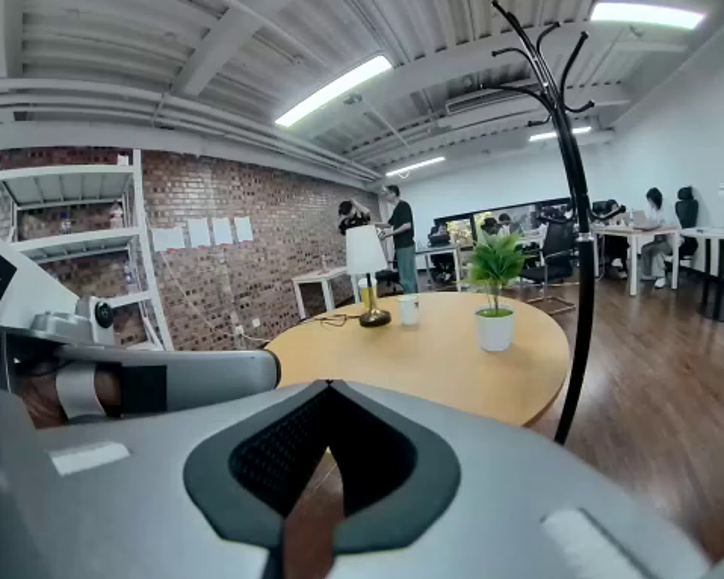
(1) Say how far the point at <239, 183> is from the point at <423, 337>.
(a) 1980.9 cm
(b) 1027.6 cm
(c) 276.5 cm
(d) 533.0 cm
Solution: (c) 276.5 cm
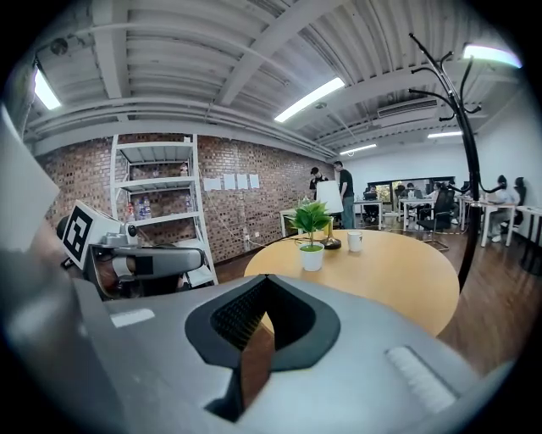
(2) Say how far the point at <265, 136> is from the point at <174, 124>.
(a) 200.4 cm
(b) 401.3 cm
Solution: (a) 200.4 cm
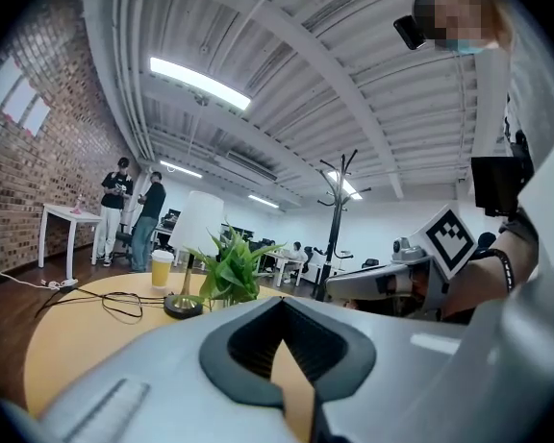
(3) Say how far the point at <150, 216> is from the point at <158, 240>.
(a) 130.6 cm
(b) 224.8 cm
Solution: (b) 224.8 cm
